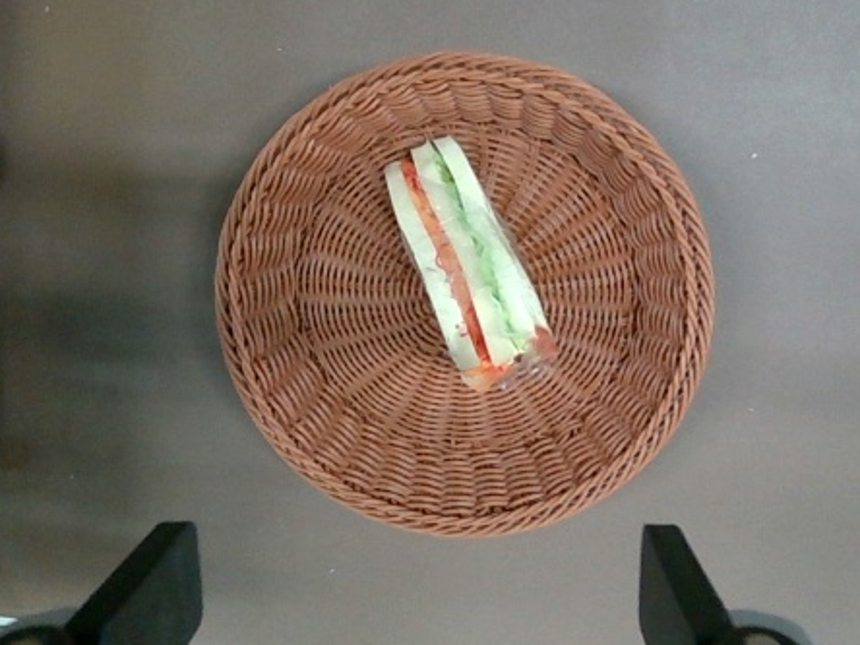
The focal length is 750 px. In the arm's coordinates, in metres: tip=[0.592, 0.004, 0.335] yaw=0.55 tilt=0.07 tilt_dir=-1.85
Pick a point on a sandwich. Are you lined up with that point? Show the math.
Sandwich: at (467, 266)
Going straight down, the gripper lands at: (479, 296)
Gap right in the image: about -0.006 m
Gap up in the image: about 0.014 m
Image right, in the arm's axes = (cos(yaw), sin(yaw)) = (cos(0.55), sin(0.55)) = (0.853, 0.523)
Image up, in the arm's axes = (-sin(yaw), cos(yaw)) = (-0.523, 0.853)
Move = gap right * image right + gap up * image up = -0.006 * (0.853, 0.523) + 0.014 * (-0.523, 0.853) = (-0.012, 0.009) m
New position = tip + move = (0.592, 0.004) + (-0.012, 0.009) = (0.580, 0.013) m
Length of the move = sqrt((-0.012)^2 + 0.009^2) = 0.015 m
Lined up (within 0.02 m)? 0.015 < 0.02, so yes
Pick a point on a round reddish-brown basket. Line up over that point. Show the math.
Round reddish-brown basket: at (303, 380)
Going straight down, the gripper lands at: (479, 296)
Gap right in the image: about -0.118 m
Gap up in the image: about -0.071 m
Image right, in the arm's axes = (cos(yaw), sin(yaw)) = (cos(0.55), sin(0.55)) = (0.853, 0.523)
Image up, in the arm's axes = (-sin(yaw), cos(yaw)) = (-0.523, 0.853)
Move = gap right * image right + gap up * image up = -0.118 * (0.853, 0.523) + (-0.071) * (-0.523, 0.853) = (-0.064, -0.122) m
New position = tip + move = (0.592, 0.004) + (-0.064, -0.122) = (0.528, -0.118) m
Length of the move = sqrt((-0.064)^2 + (-0.122)^2) = 0.138 m
Already lined up (within 0.02 m)? 0.138 >= 0.02, so no
